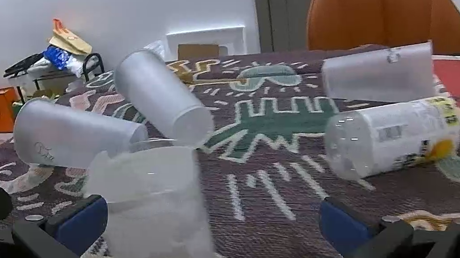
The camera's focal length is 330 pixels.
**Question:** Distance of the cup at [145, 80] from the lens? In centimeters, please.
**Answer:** 41.6 centimeters

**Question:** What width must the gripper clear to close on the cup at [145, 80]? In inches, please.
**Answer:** 2.3 inches

